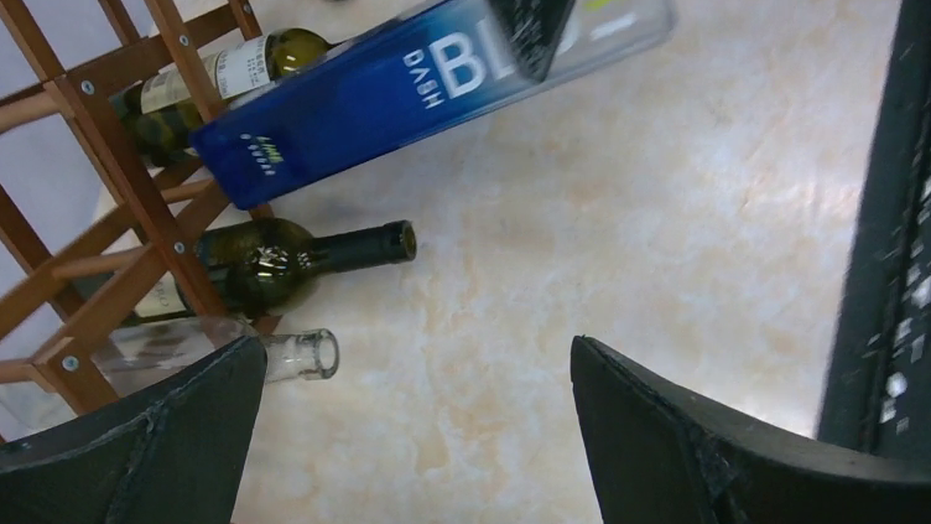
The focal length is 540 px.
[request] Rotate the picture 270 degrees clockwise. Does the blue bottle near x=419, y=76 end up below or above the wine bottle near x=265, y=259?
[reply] above
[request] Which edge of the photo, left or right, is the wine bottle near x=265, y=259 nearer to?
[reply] left
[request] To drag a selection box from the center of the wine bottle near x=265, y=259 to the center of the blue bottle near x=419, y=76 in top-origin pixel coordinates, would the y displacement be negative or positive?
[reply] negative
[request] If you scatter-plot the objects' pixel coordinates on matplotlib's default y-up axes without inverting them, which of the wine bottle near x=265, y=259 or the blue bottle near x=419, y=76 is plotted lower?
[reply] the blue bottle
